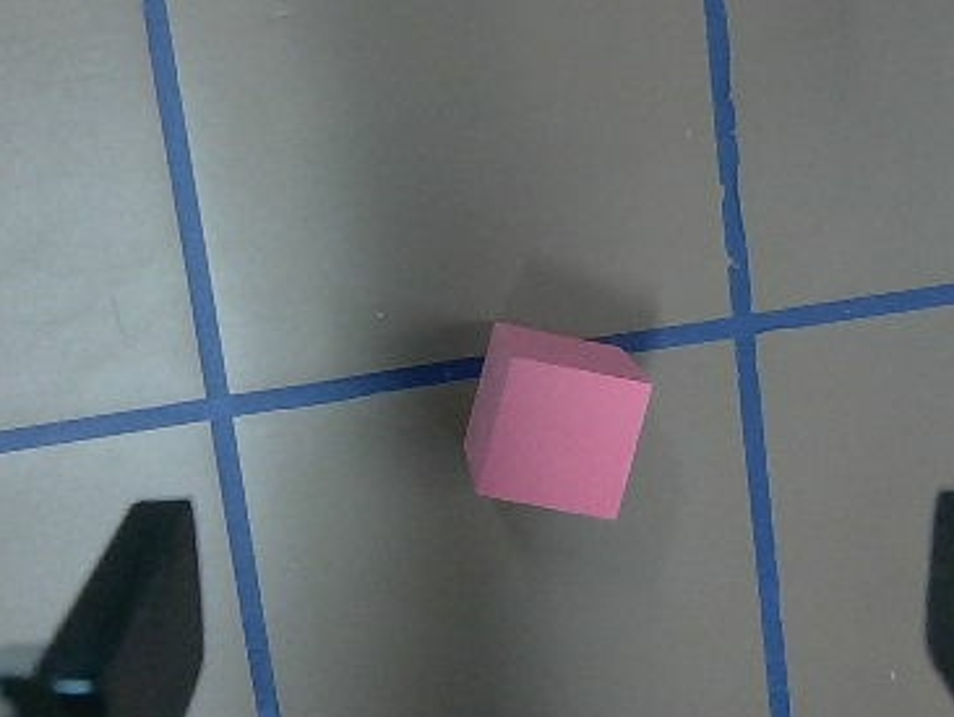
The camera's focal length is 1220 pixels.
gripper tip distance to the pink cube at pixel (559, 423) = 33.0 cm.
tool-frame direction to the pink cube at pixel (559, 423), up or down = Down.
